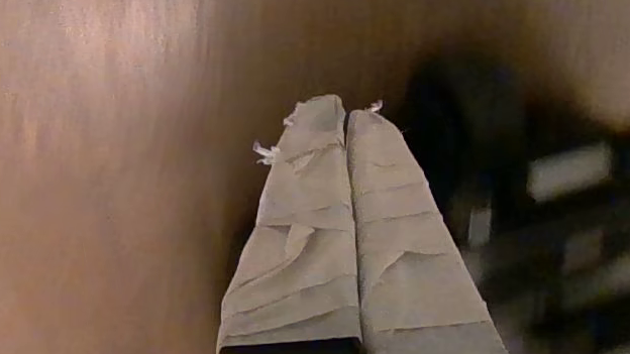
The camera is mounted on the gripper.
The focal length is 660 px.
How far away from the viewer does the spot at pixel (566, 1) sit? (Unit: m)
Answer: 0.566 meters.
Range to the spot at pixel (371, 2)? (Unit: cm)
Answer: 63.2 centimeters.
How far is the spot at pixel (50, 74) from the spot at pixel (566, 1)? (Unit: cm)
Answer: 45.1 centimeters.
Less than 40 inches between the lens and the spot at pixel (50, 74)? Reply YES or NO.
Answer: YES.
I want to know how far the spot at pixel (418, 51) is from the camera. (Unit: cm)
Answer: 68.2 centimeters.
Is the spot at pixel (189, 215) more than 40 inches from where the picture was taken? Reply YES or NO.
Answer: NO.
